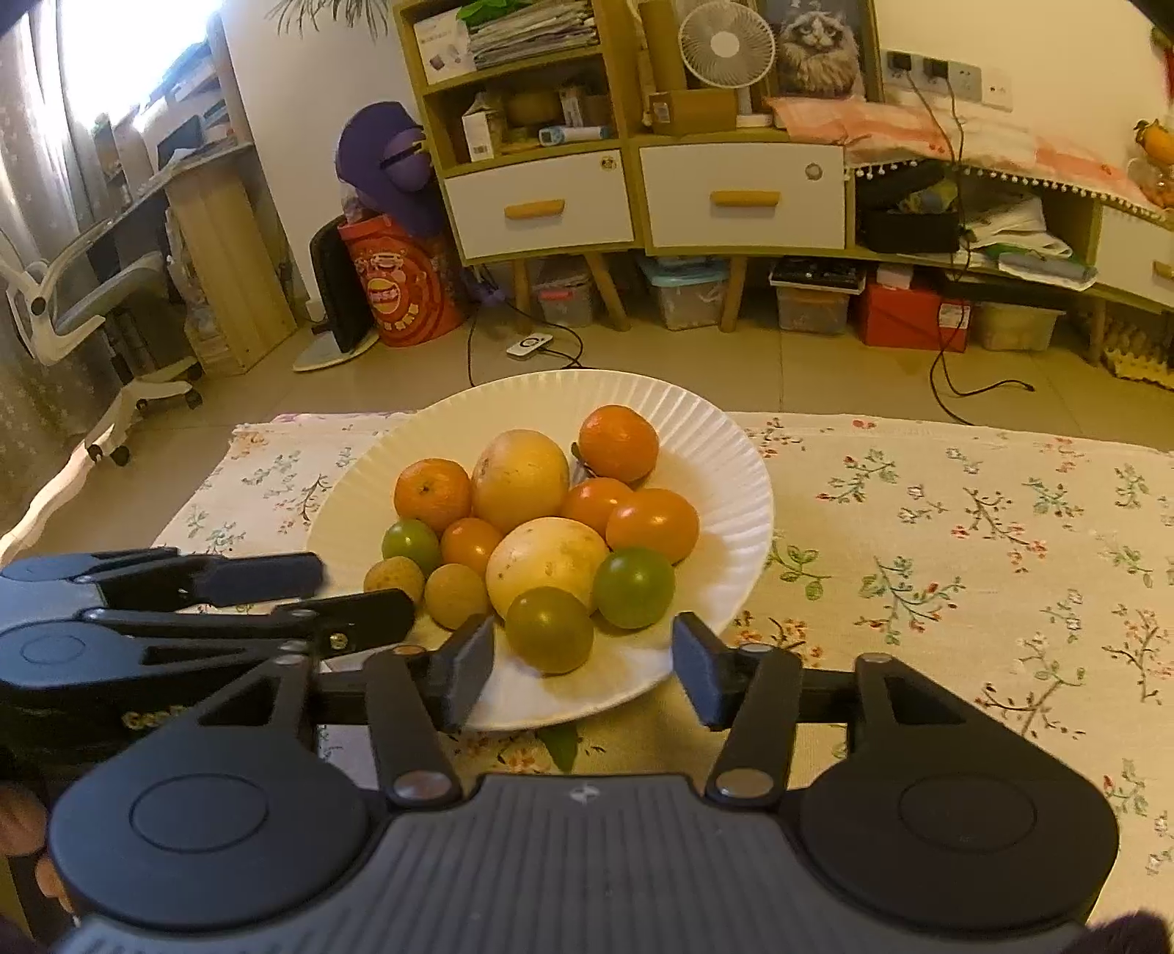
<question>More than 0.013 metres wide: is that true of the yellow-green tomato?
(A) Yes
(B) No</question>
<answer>(A) Yes</answer>
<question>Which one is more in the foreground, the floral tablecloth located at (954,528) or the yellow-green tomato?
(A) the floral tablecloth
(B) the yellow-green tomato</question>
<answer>(B) the yellow-green tomato</answer>
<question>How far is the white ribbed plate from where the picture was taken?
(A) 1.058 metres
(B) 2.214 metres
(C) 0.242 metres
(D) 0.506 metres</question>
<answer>(C) 0.242 metres</answer>
